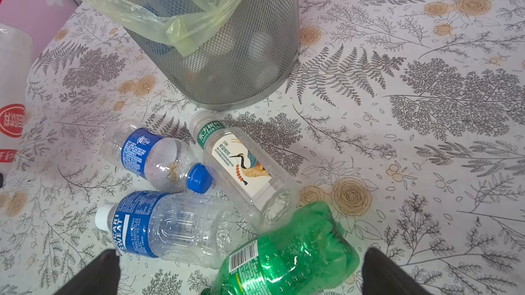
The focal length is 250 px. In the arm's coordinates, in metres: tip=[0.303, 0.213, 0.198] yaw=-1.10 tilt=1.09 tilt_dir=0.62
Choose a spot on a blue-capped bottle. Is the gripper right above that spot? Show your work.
Blue-capped bottle: at (154, 157)
Spot straight below the gripper: (282, 284)
Error right in the picture ≈ -0.140 m
Error up in the picture ≈ 0.123 m
Picture right, in the arm's axes = (cos(yaw), sin(yaw)) = (cos(-1.10), sin(-1.10)) = (0.454, -0.891)
Picture up, in the arm's axes = (-sin(yaw), cos(yaw)) = (0.891, 0.454)
Move = error right * picture right + error up * picture up = -0.140 * (0.454, -0.891) + 0.123 * (0.891, 0.454) = (0.046, 0.181) m
Goal = tip + move = (0.303, 0.213) + (0.046, 0.181) = (0.349, 0.394) m
Length of the move = sqrt(0.046^2 + 0.181^2) = 0.187 m
Lined up (within 0.02 m)? 0.187 >= 0.02, so no
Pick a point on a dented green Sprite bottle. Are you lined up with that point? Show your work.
Dented green Sprite bottle: at (277, 275)
Spot straight below the gripper: (282, 284)
Error right in the picture ≈ -0.003 m
Error up in the picture ≈ 0.005 m
Picture right, in the arm's axes = (cos(yaw), sin(yaw)) = (cos(-1.10), sin(-1.10)) = (0.454, -0.891)
Picture up, in the arm's axes = (-sin(yaw), cos(yaw)) = (0.891, 0.454)
Move = error right * picture right + error up * picture up = -0.003 * (0.454, -0.891) + 0.005 * (0.891, 0.454) = (0.003, 0.005) m
Goal = tip + move = (0.303, 0.213) + (0.003, 0.005) = (0.306, 0.218) m
Length of the move = sqrt(0.003^2 + 0.005^2) = 0.006 m
Lined up (within 0.02 m)? 0.006 < 0.02, so yes
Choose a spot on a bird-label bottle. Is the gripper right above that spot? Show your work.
Bird-label bottle: at (243, 167)
Spot straight below the gripper: (282, 284)
Error right in the picture ≈ -0.029 m
Error up in the picture ≈ 0.093 m
Picture right, in the arm's axes = (cos(yaw), sin(yaw)) = (cos(-1.10), sin(-1.10)) = (0.454, -0.891)
Picture up, in the arm's axes = (-sin(yaw), cos(yaw)) = (0.891, 0.454)
Move = error right * picture right + error up * picture up = -0.029 * (0.454, -0.891) + 0.093 * (0.891, 0.454) = (0.070, 0.068) m
Goal = tip + move = (0.303, 0.213) + (0.070, 0.068) = (0.373, 0.281) m
Length of the move = sqrt(0.070^2 + 0.068^2) = 0.098 m
Lined up (within 0.02 m)? 0.098 >= 0.02, so no
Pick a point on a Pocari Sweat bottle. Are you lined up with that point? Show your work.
Pocari Sweat bottle: at (166, 225)
Spot straight below the gripper: (282, 284)
Error right in the picture ≈ -0.110 m
Error up in the picture ≈ 0.049 m
Picture right, in the arm's axes = (cos(yaw), sin(yaw)) = (cos(-1.10), sin(-1.10)) = (0.454, -0.891)
Picture up, in the arm's axes = (-sin(yaw), cos(yaw)) = (0.891, 0.454)
Move = error right * picture right + error up * picture up = -0.110 * (0.454, -0.891) + 0.049 * (0.891, 0.454) = (-0.006, 0.120) m
Goal = tip + move = (0.303, 0.213) + (-0.006, 0.120) = (0.297, 0.333) m
Length of the move = sqrt((-0.006)^2 + 0.120^2) = 0.120 m
Lined up (within 0.02 m)? 0.120 >= 0.02, so no
